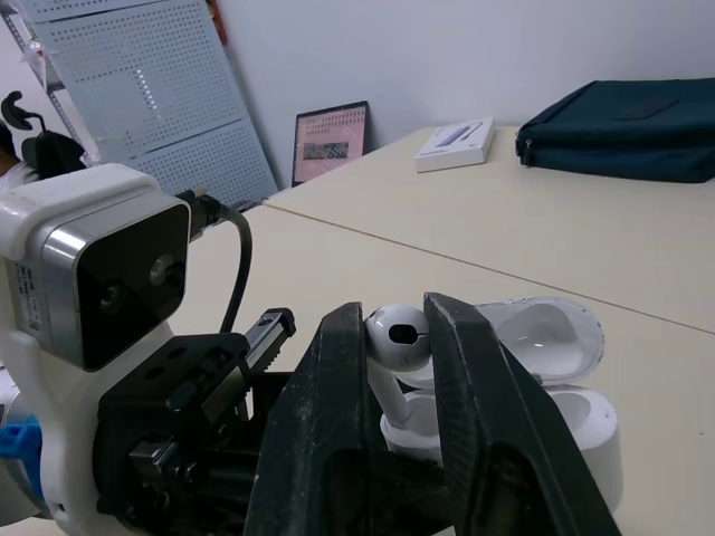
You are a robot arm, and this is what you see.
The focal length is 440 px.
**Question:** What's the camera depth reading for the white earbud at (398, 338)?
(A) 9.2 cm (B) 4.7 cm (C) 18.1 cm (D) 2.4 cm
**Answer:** (A) 9.2 cm

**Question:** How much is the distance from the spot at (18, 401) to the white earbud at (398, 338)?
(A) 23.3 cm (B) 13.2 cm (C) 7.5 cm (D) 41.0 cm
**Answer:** (B) 13.2 cm

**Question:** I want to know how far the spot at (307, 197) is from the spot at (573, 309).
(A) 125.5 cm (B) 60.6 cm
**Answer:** (B) 60.6 cm

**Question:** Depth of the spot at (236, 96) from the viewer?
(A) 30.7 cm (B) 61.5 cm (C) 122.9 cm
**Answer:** (C) 122.9 cm

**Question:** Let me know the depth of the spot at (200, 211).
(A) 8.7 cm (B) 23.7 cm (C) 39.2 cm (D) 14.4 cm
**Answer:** (D) 14.4 cm

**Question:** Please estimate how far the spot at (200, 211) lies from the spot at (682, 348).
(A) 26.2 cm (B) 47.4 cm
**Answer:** (A) 26.2 cm

